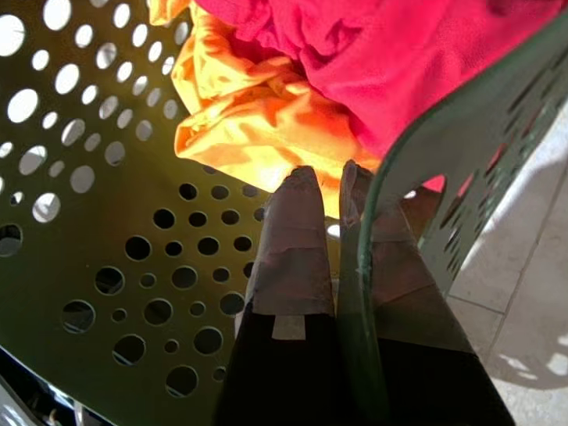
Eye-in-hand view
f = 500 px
Input: For this image, is the spot at (5, 130) less than 9 centimetres away from the camera? Return a boolean.
Output: false
Input: I'd like the distance from the camera to the spot at (416, 66). A rough figure will do.
Output: 24 centimetres
Input: Report the depth value at the spot at (10, 221). A rough figure will do.
Output: 26 centimetres
Input: Farther one, the spot at (251, 71) or the spot at (419, 12)?
Output: the spot at (251, 71)
